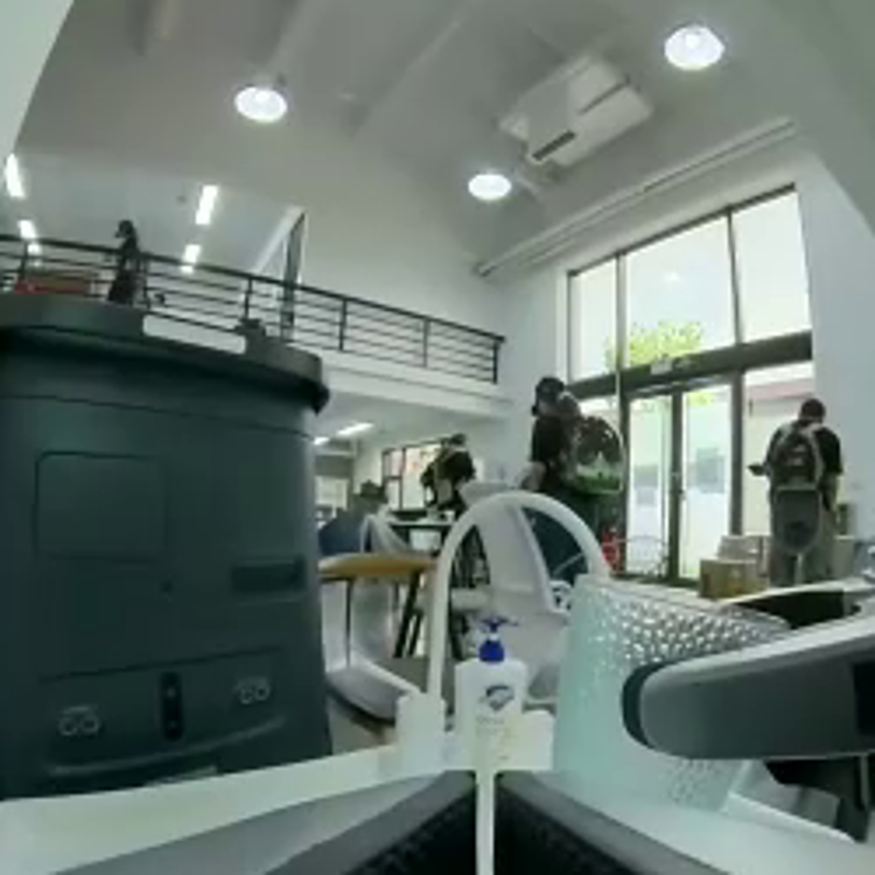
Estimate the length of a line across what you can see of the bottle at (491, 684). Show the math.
Real span ~ 17.7 cm
Opposite edges: (491, 624), (491, 768)
Apparent span = 768 - 624 = 144 px
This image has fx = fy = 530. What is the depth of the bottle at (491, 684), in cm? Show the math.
Distance from the camera = focal length * real span / apparent span = 530 * 17.7 / 144 = 65.1 cm
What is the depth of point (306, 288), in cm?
550.0
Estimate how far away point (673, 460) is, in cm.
565.6
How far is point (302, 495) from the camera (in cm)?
75.8
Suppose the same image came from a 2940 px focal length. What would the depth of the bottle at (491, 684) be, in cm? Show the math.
Distance from the camera = focal length * real span / apparent span = 2940 * 17.7 / 144 = 361.4 cm
